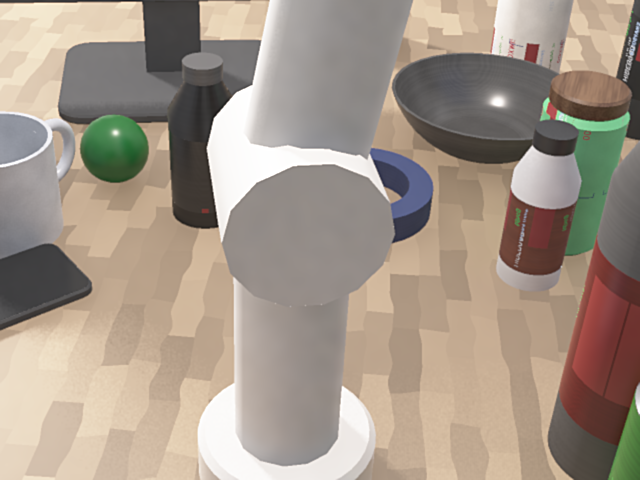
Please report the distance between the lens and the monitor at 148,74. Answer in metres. 0.978 m
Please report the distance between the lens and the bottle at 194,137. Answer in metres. 0.729 m
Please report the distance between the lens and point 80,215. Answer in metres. 0.784 m
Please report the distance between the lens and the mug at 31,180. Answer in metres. 0.708 m
